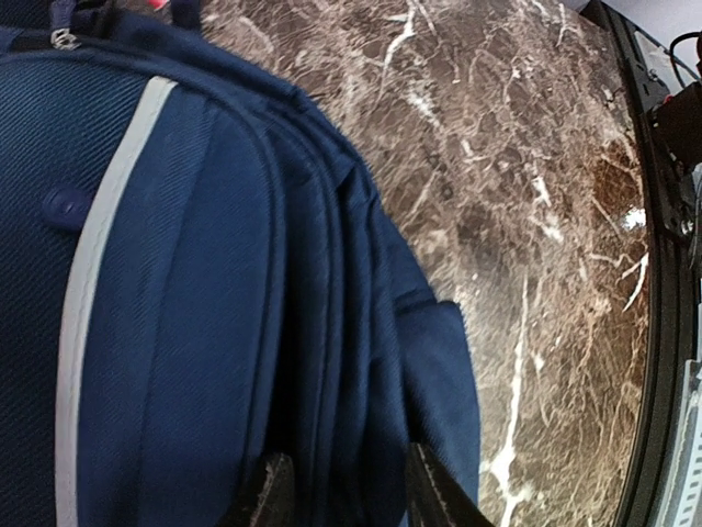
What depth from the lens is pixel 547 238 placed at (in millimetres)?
199

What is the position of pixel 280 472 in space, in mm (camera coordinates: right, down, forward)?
(-14, 48, 77)

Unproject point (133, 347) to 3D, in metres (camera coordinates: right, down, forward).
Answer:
(-0.055, 0.022, 0.088)

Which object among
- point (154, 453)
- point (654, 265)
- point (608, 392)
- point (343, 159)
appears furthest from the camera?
point (654, 265)

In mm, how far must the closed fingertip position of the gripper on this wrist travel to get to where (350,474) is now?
6

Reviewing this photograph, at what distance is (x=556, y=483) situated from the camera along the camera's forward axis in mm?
166

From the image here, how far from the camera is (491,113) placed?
0.706 feet

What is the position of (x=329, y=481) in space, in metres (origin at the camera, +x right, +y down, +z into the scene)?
(-0.003, 0.059, 0.092)

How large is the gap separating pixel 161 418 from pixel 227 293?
0.126 feet

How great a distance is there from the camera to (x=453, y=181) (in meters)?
0.197

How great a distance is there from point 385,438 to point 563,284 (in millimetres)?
157

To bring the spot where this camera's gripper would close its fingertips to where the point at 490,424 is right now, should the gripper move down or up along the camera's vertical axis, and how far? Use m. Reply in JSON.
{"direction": "down", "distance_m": 0.027}

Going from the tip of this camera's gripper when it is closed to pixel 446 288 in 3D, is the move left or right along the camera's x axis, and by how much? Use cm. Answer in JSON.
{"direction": "right", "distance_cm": 5.0}

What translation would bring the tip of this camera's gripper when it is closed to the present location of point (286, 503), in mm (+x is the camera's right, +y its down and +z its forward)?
(-16, 6, -11)

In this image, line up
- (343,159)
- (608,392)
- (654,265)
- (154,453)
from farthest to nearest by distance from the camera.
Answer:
(654,265), (608,392), (343,159), (154,453)

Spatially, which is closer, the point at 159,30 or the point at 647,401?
the point at 159,30

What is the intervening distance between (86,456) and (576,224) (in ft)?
0.875

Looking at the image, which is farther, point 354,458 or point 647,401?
point 647,401

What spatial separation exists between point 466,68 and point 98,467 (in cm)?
28.2

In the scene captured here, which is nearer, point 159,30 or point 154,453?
point 154,453

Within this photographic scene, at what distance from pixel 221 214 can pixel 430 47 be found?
8.06 inches

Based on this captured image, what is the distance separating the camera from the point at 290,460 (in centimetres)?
8.7

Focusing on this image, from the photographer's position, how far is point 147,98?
0.100 meters

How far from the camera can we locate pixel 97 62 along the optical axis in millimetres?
97

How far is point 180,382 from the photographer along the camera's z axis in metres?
0.087

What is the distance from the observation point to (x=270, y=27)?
20.6 centimetres

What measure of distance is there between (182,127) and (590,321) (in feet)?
0.758
